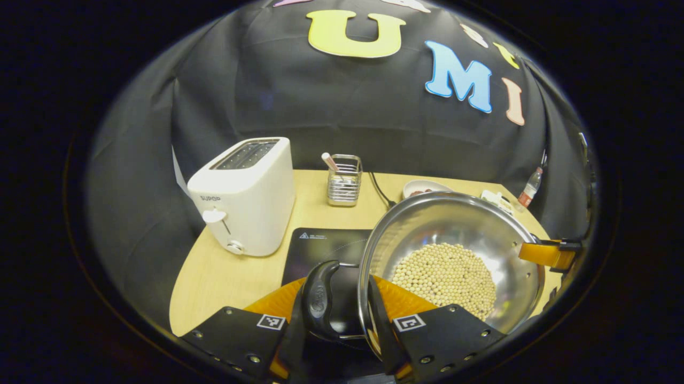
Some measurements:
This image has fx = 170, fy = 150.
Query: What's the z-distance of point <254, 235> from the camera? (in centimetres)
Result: 23.0
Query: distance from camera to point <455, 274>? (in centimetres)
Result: 17.7
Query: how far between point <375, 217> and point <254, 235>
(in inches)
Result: 10.7
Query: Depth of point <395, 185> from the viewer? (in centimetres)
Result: 53.6
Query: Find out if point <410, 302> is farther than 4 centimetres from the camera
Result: Yes
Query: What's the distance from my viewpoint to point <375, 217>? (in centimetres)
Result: 39.9
